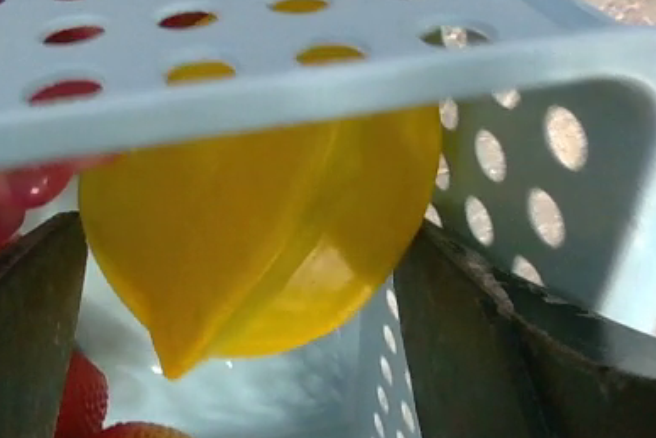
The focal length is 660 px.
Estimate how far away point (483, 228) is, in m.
0.118
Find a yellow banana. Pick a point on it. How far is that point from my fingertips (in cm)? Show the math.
Where the fingertips would meet: at (235, 218), depth ≈ 14.9 cm
Yellow banana: at (253, 219), depth ≈ 10.4 cm
Ahead = object depth − fingertip depth = 10.4 − 14.9 = -4.5 cm
Right of the fingertips ≈ 0.4 cm
Down from the fingertips ≈ -0.6 cm
Straight-line distance = √(ahead² + right² + down²) = √((-4.5)² + 0.4² + (-0.6)²) = 4.6 cm
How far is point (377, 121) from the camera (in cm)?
10.2
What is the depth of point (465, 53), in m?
0.062
